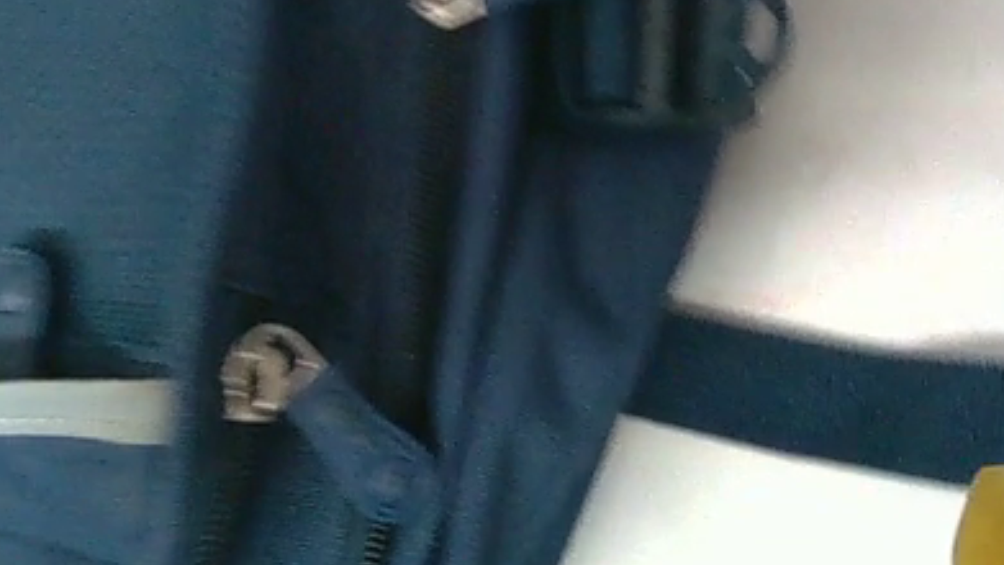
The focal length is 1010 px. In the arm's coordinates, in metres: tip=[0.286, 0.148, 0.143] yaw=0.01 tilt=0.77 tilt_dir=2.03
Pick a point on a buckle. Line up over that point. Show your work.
Buckle: pixel (663, 37)
Spot straight below the gripper: (685, 434)
Gap right in the image ≈ 0.010 m, ignoring height (the point only appears left of the landing spot because of the viewpoint)
Gap up in the image ≈ 0.064 m
Image right, in the arm's axes = (cos(yaw), sin(yaw)) = (cos(0.01), sin(0.01)) = (1.000, 0.010)
Image up, in the arm's axes = (-sin(yaw), cos(yaw)) = (-0.010, 1.000)
Move = gap right × image right + gap up × image up = 0.010 × (1.000, 0.010) + 0.064 × (-0.010, 1.000) = (0.009, 0.064) m
Target = tip + move = (0.286, 0.148) + (0.009, 0.064) = (0.295, 0.212) m
Distance to move = √(0.009² + 0.064²) = 0.065 m
Lined up to begin with (within 0.02 m)? 0.065 ≥ 0.02, so no
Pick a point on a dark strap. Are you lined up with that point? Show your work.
Dark strap: pixel (961, 407)
Spot straight below the gripper: (685, 434)
Gap right in the image ≈ 0.051 m
Gap up in the image ≈ 0.006 m
Image right, in the arm's axes = (cos(yaw), sin(yaw)) = (cos(0.01), sin(0.01)) = (1.000, 0.010)
Image up, in the arm's axes = (-sin(yaw), cos(yaw)) = (-0.010, 1.000)
Move = gap right × image right + gap up × image up = 0.051 × (1.000, 0.010) + 0.006 × (-0.010, 1.000) = (0.051, 0.007) m
Target = tip + move = (0.286, 0.148) + (0.051, 0.007) = (0.337, 0.155) m
Distance to move = √(0.051² + 0.007²) = 0.051 m
Lined up (within 0.02 m)? 0.051 ≥ 0.02, so no
